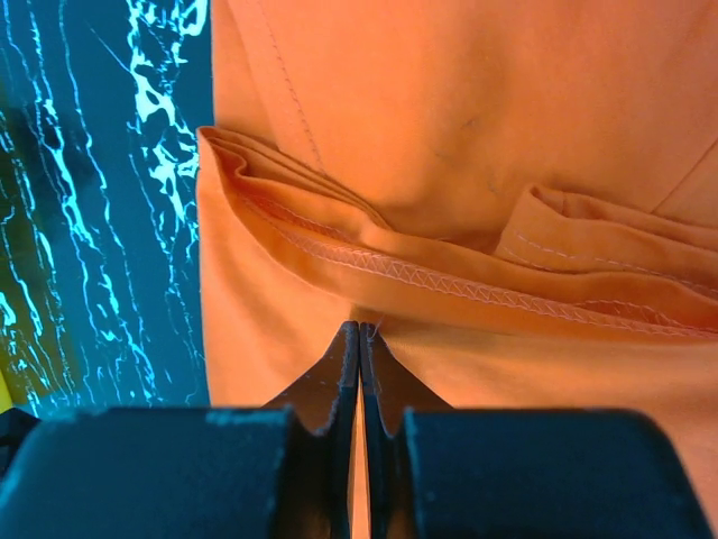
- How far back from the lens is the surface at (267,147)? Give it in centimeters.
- approximately 16.9 cm
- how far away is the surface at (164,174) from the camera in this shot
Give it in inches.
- approximately 8.8 in
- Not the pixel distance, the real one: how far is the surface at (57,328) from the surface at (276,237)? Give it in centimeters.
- approximately 29.1 cm
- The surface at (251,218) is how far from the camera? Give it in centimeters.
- approximately 16.6 cm
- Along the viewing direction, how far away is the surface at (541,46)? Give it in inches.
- approximately 4.5 in
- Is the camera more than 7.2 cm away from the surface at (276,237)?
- yes
